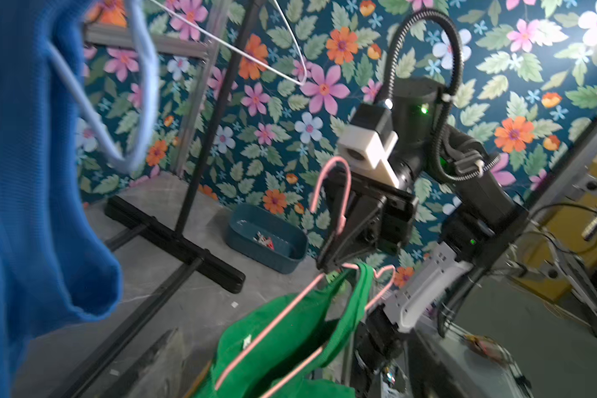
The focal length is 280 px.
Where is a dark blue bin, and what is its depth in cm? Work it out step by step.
Position in the image: (250, 220)
Edges: (230, 220), (304, 257)
Apparent span = sqrt((304 - 230)^2 + (257 - 220)^2) = 83 px
Actual span ≈ 26.0 cm
Distance from the camera = focal length * actual span / apparent span = 280 * 26.0 / 83 = 87.7 cm
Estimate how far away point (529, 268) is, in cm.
88.3
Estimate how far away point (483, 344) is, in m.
0.922
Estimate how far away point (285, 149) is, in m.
0.966
